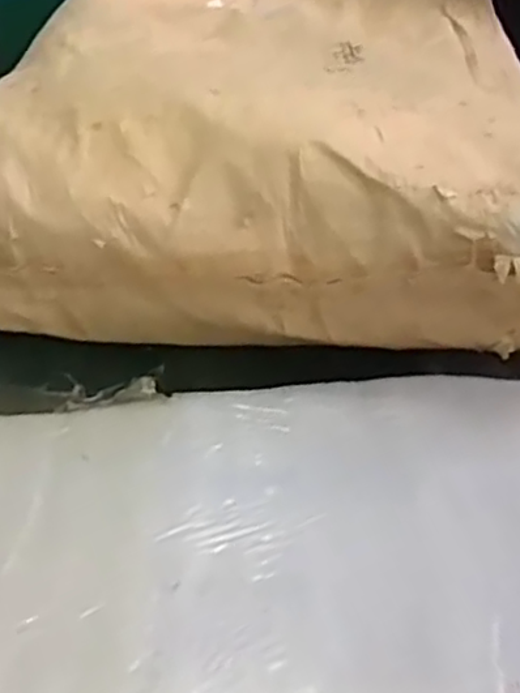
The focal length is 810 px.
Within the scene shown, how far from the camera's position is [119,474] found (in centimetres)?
45.1

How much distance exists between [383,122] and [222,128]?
0.104m

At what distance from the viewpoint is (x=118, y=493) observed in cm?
44.4

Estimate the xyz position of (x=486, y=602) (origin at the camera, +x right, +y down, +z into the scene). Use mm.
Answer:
(103, 115, 399)

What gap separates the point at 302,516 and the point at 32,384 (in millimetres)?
200

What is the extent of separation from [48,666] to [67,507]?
0.268ft

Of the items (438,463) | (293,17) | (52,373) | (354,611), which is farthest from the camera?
(293,17)

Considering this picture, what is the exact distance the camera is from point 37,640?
386mm

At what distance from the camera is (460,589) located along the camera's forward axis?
40.2 cm

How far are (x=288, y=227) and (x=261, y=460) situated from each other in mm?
129

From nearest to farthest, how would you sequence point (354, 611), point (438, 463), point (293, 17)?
1. point (354, 611)
2. point (438, 463)
3. point (293, 17)

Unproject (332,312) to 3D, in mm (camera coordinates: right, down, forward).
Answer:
(42, -21, 478)

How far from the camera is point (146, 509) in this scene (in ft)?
1.433

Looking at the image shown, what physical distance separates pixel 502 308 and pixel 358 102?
164mm

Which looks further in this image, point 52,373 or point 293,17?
point 293,17

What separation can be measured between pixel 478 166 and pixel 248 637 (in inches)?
11.62

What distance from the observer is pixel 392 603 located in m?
0.402

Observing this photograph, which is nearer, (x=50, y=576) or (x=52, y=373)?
(x=50, y=576)

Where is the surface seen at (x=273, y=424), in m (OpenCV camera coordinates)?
(0.007, 0.043, 0.468)

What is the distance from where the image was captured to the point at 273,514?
0.433 m

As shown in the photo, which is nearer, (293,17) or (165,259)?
(165,259)

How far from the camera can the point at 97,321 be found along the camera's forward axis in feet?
1.717

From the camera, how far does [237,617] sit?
1.316 ft
